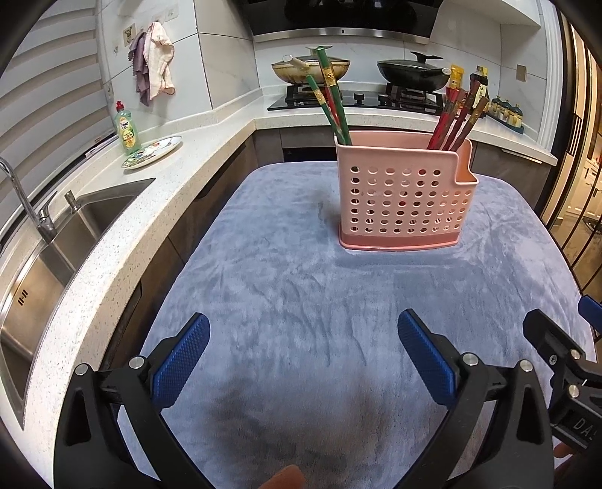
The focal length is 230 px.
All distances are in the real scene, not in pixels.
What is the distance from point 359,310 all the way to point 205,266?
220mm

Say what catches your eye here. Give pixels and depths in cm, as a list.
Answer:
- grey cloth (301, 286): 27.6 cm

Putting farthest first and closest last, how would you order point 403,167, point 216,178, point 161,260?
point 216,178 > point 161,260 > point 403,167

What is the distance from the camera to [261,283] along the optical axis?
28.5 cm

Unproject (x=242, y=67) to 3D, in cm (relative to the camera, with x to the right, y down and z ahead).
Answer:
(-27.4, -81.1, 80.7)

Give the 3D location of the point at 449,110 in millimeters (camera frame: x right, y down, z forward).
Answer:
(181, -165, 206)

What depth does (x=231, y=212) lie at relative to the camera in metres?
0.408

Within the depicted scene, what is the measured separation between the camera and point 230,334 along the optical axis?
237 mm

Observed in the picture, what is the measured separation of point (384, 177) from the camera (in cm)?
23.2

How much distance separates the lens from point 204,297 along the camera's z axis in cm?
27.7

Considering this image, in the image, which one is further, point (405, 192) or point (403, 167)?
point (405, 192)

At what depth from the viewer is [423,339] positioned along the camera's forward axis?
8.1 centimetres

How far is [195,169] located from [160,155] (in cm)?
19.9

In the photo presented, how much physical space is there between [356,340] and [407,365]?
61 mm

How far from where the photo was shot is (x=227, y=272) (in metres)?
0.303

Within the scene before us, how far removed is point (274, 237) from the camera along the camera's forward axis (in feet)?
1.133

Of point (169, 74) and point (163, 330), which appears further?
point (169, 74)

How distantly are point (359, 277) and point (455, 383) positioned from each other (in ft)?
0.729
